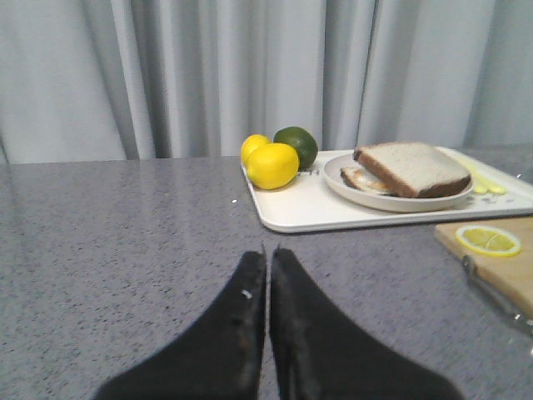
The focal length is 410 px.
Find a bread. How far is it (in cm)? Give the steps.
Position in the image: (417, 171)
Edge pixels: (368, 170), (466, 170)
Apparent size = 466 - 368 = 98 px
Physical size ≈ 13.5 cm
Distance from the camera = focal length * physical size / apparent size = 410 * 13.5 / 98 = 56.5 cm
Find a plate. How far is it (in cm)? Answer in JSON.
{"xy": [396, 204], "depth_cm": 48.6}
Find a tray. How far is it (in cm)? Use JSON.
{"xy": [304, 206], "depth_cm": 52.6}
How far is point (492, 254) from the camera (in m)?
0.380
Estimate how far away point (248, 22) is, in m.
0.680
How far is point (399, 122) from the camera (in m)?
0.812
